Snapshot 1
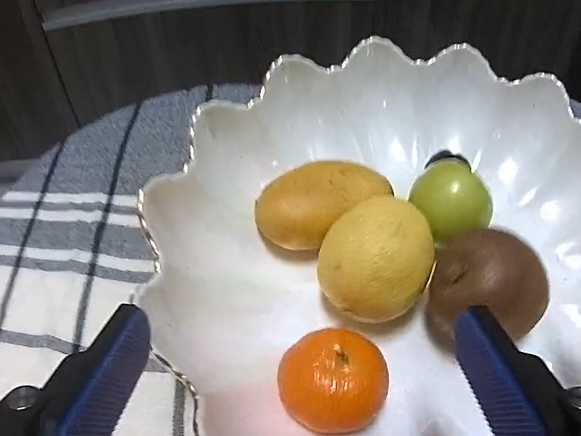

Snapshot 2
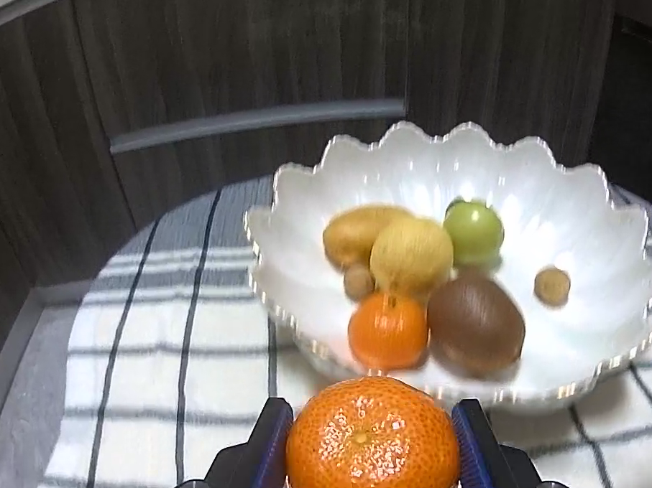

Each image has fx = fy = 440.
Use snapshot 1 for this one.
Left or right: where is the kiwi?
right

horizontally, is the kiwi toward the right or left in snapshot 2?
right

